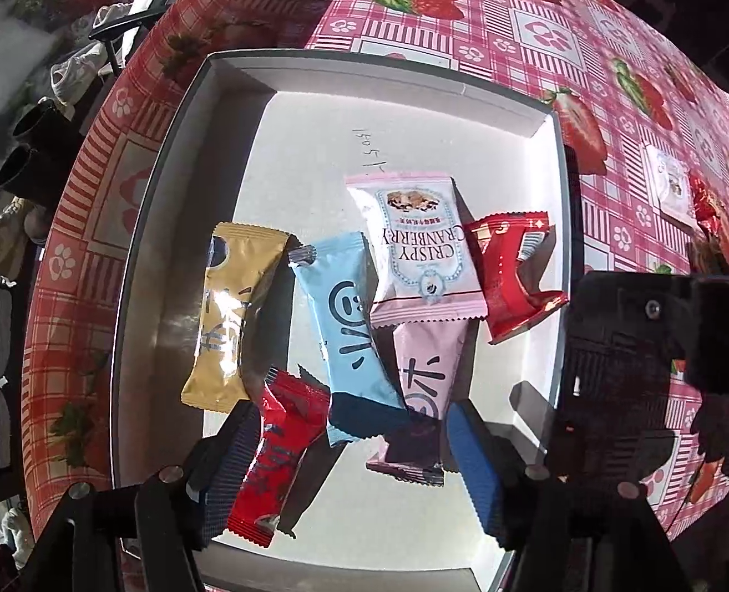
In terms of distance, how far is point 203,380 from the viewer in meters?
0.14

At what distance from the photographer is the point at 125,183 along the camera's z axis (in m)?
0.15

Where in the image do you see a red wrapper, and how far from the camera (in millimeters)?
[278, 456], 137 millimeters

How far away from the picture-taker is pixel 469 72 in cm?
19.7

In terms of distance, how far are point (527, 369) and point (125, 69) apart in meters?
0.28

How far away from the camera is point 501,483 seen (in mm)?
67

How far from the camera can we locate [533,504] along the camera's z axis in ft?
0.20

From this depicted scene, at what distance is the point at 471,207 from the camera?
0.18 meters

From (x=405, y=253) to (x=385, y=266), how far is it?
0.01 metres

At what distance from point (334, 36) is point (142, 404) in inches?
10.55

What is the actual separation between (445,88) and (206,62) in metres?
0.14

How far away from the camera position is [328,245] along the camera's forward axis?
166 mm

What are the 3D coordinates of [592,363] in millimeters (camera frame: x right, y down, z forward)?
(143, 40, 177)

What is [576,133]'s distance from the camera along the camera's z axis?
196 millimetres

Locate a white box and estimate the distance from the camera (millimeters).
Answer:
[228, 85], 170 millimeters

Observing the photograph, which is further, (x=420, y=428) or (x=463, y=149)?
(x=463, y=149)

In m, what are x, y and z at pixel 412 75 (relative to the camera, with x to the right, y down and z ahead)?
(0.027, -0.124, 0.160)

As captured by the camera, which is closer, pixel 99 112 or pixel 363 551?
pixel 99 112

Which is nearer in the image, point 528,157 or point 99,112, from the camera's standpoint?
point 99,112
